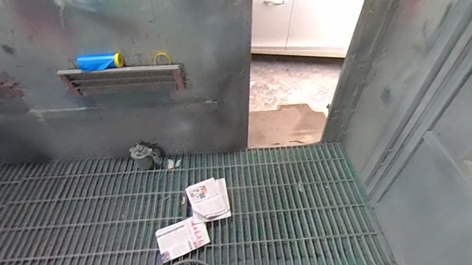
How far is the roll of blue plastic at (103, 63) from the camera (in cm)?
142.5
